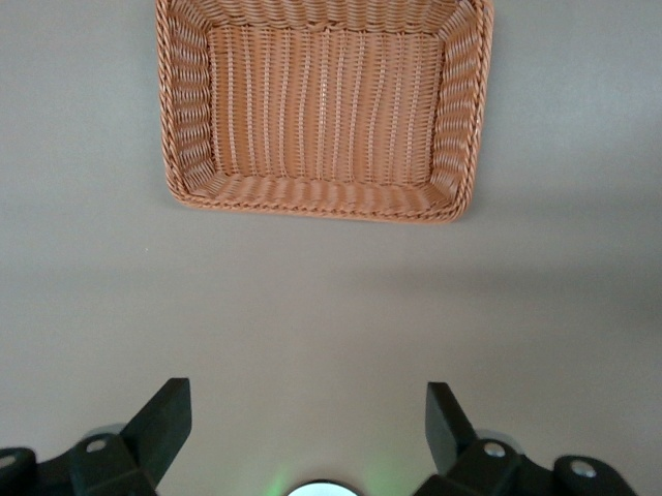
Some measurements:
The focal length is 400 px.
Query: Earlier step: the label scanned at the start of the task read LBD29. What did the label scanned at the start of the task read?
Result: The label read LBD29.
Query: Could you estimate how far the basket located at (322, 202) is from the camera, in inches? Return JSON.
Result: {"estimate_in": 18.2}
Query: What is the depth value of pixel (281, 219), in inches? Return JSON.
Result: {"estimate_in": 20.4}
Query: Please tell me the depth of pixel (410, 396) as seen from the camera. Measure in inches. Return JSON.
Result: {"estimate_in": 22.5}
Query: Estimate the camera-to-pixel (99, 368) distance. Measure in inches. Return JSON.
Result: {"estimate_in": 22.9}
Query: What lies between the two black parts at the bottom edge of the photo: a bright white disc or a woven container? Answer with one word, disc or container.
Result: Disc
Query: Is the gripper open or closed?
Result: The gripper is open.
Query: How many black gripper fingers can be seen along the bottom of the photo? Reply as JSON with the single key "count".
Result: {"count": 2}
